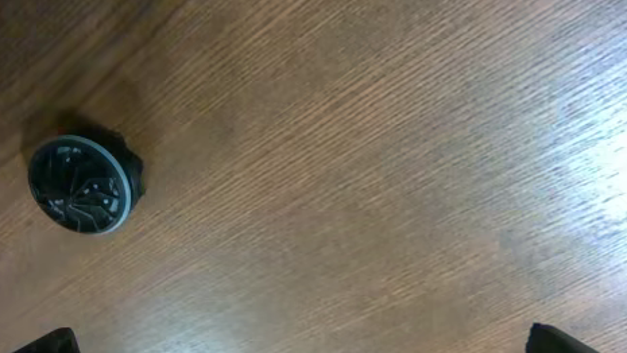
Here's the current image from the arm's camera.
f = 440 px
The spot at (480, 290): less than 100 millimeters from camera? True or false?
false
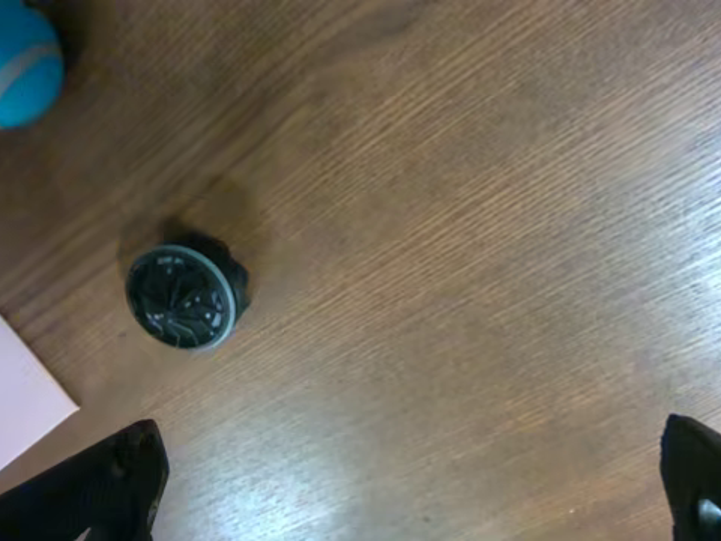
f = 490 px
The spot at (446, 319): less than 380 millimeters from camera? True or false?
true
